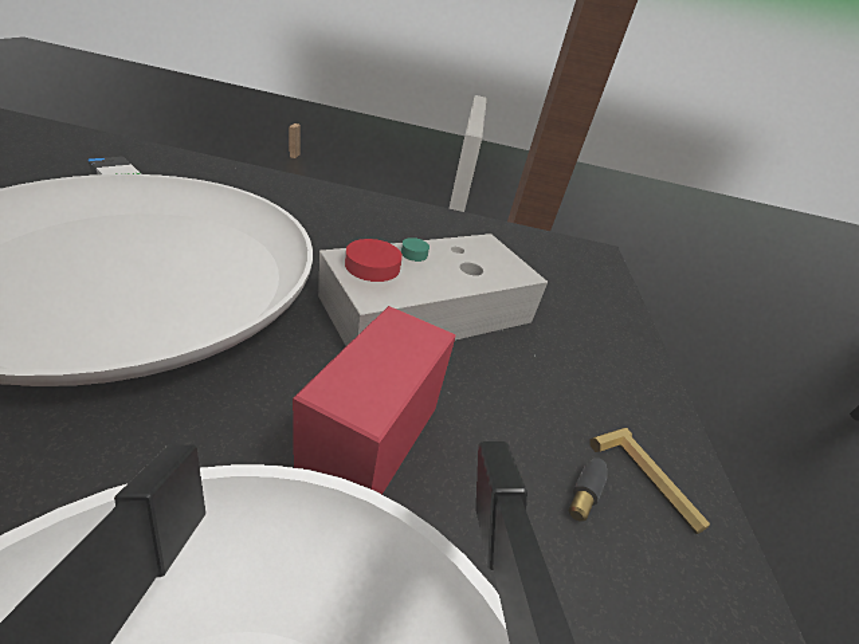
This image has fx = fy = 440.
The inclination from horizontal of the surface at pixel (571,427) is 0°.
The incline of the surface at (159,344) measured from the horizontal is 0°.
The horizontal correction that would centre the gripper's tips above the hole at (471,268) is 22 cm.
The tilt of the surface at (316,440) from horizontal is 90°.
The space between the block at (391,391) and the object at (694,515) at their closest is 9 cm.
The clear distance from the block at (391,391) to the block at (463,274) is 2 cm.
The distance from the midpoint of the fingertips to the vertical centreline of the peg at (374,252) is 19 cm.
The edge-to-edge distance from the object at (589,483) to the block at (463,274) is 12 cm.
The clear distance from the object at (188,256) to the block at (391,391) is 7 cm.
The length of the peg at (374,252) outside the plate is 1 cm.
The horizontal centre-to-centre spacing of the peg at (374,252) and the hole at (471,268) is 7 cm.
